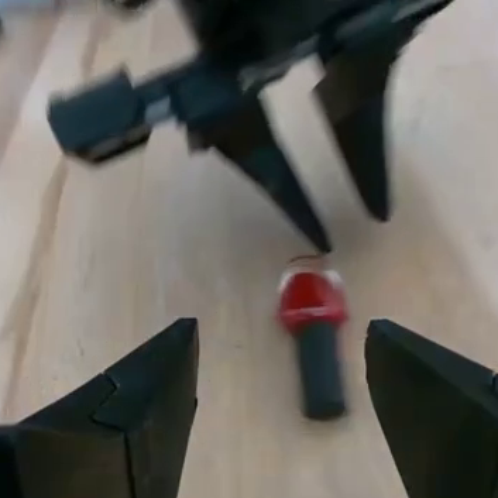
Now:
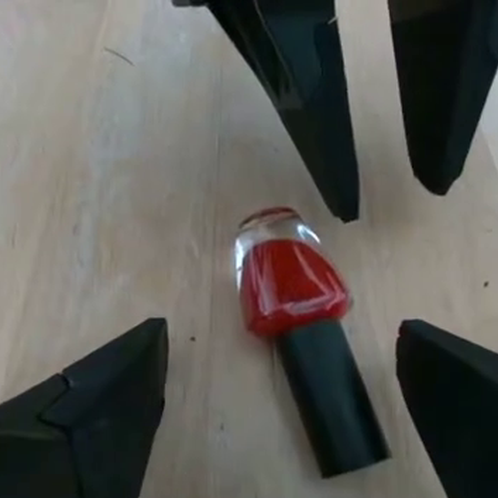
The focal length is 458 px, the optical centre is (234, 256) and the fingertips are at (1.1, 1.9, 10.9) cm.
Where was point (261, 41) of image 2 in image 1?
[249, 160]
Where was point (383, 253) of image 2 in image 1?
[358, 273]
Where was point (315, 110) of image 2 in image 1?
[287, 187]
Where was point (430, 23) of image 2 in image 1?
[352, 119]
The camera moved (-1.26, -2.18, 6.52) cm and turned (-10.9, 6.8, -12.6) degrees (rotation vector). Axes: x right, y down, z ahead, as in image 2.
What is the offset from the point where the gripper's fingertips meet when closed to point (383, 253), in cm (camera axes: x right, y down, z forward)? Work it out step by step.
Same point in image 1: (358, 273)
Lens distortion: small
With the camera's turn undone = (358, 273) rotated by (10.9, -6.8, 12.6) degrees = (305, 207)
Shift in x = 305 - 383 = -78 px
Pixels from centre = 305 - 234 = 71 px
Depth = (focal length * move right - pixels from centre * move ahead) / shift = (458 * (-1.26) - 71 * 6.52) / (-78) = (-577.08 - 462.92) / (-78) = -1040 / (-78) = 13.3 cm
Right of the camera = (x - centre x) * depth / focal length = (383 - 234) * 13.3 / 458 = 4.3 cm
Down from the camera = (y - centre y) * depth / focal length = (253 - 256) * 13.3 / 458 = -0.1 cm
Offset = (right, down, depth) - fingertips = (4.3, -0.1, 13.3) - (1.1, 1.9, 10.9) = (3.2, -2.0, 2.4) cm
If I closed now, would that point be between the fingertips? no
